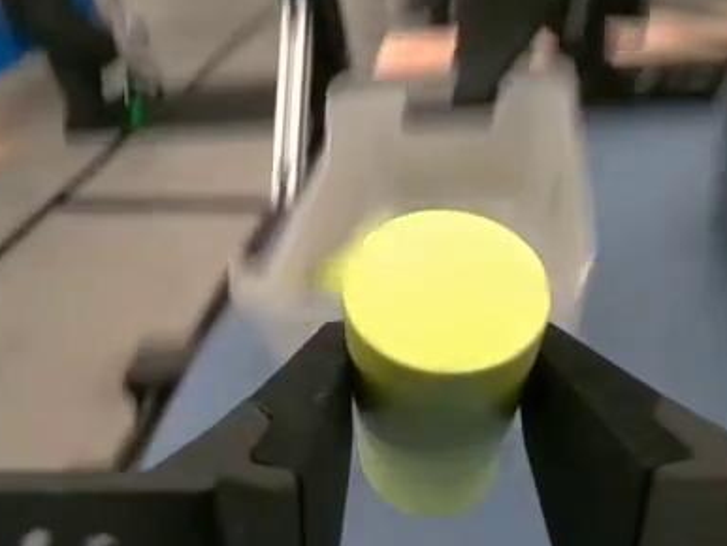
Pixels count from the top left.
How wide is the yellow-green cylinder, for grasping purposes in millimeters?
=> roughly 25 millimeters
